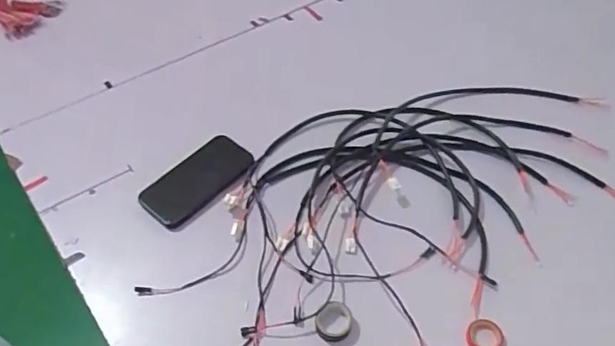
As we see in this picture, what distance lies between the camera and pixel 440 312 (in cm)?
61.3

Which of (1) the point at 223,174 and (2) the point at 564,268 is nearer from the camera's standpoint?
(2) the point at 564,268

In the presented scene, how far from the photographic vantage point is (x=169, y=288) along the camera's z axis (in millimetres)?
633

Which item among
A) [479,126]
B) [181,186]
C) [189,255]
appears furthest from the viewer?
[479,126]

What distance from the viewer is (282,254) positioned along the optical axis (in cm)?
66.7

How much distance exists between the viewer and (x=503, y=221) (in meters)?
0.715

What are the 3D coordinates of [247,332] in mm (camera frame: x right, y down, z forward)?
(-72, 191, 598)

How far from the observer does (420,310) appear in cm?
61.6

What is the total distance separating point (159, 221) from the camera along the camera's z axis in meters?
0.701

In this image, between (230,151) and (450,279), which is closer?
(450,279)

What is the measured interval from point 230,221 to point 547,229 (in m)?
0.440

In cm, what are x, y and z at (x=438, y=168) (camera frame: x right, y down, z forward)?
(19.9, -0.6, 77.5)

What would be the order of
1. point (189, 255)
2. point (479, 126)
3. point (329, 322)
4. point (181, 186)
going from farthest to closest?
point (479, 126) > point (181, 186) > point (189, 255) > point (329, 322)

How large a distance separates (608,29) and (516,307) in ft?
2.991

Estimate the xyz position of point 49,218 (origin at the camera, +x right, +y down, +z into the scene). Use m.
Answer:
(-0.360, 0.065, 0.710)

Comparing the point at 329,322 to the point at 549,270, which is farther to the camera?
the point at 549,270

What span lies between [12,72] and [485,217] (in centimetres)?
140.0

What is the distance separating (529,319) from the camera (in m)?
0.614

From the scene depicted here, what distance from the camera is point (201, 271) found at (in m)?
0.648

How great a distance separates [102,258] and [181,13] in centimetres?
95.9

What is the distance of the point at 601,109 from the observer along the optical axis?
0.835 metres

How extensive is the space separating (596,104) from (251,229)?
602 millimetres

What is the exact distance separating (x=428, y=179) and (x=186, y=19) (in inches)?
38.07
